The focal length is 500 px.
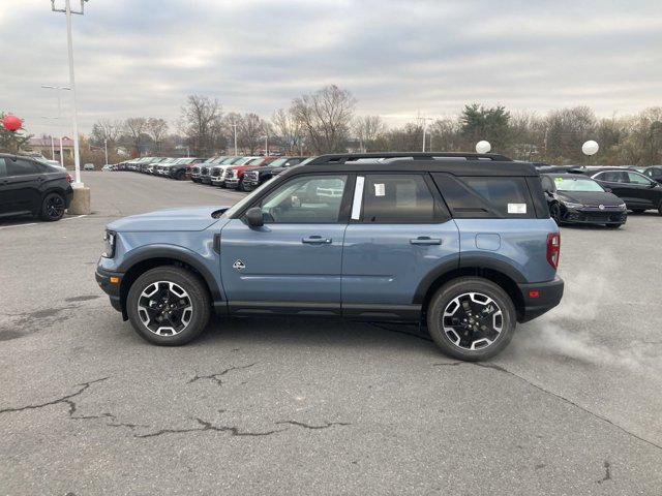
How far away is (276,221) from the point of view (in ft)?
14.4

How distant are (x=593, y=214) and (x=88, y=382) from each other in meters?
13.0

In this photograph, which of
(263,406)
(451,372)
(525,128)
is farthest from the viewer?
(525,128)

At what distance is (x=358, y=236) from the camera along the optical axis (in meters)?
4.23

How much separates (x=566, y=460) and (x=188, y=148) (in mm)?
81185

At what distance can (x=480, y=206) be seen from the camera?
427 centimetres

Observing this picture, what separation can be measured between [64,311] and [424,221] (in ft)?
13.5

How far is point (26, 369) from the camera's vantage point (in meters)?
4.04

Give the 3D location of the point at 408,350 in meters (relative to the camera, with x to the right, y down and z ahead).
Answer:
(0.70, 0.94, 4.54)

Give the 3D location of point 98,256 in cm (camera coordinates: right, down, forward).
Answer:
(-398, 15, 853)

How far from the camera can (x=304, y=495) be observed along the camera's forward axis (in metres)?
2.56

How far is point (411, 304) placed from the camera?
4.29 m

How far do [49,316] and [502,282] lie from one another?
4695 mm

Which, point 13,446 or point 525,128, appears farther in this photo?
point 525,128

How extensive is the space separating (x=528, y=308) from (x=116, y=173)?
58170mm

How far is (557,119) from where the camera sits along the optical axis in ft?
191

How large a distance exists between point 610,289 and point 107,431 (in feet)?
21.3

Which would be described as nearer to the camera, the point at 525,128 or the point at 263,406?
the point at 263,406

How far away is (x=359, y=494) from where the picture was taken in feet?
8.46

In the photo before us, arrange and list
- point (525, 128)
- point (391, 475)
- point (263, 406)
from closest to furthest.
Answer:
point (391, 475)
point (263, 406)
point (525, 128)

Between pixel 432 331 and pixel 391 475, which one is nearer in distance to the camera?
pixel 391 475

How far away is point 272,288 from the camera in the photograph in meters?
4.36

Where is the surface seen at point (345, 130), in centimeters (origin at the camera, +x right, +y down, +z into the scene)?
(181, -1416, 6003)
